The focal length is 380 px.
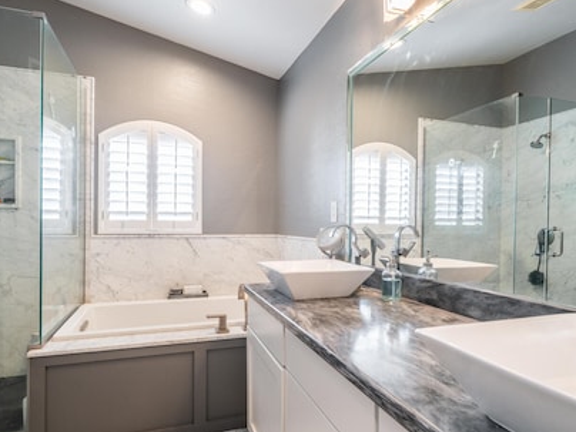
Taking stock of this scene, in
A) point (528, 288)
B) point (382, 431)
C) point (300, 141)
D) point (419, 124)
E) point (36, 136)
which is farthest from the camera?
point (300, 141)

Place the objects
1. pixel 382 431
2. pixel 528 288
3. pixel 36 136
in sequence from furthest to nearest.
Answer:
pixel 36 136, pixel 528 288, pixel 382 431

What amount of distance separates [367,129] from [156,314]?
7.19ft

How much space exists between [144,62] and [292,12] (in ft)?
4.80

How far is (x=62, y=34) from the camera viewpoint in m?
3.07

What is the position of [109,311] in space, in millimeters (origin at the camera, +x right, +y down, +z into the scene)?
(-1368, 736, 2989)

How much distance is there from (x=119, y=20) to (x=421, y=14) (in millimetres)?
2616

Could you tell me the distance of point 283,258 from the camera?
11.2 feet

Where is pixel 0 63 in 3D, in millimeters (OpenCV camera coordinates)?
(-1786, -951, 2469)

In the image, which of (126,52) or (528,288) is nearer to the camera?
(528,288)

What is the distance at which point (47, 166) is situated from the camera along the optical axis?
240cm

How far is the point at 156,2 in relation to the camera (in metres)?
2.79

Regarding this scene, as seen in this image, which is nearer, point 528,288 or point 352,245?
point 528,288

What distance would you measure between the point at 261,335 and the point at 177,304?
5.52 feet

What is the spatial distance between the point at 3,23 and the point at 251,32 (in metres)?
1.56

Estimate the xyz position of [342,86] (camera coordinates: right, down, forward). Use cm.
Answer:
(34, -79, 232)

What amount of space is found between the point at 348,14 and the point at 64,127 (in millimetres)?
1989

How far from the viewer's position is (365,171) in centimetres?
203

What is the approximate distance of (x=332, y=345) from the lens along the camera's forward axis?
3.09ft

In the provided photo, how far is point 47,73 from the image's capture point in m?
2.36

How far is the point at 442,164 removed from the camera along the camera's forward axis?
1.48 m

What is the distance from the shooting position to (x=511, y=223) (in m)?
1.15

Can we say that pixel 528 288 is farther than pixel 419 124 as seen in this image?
No
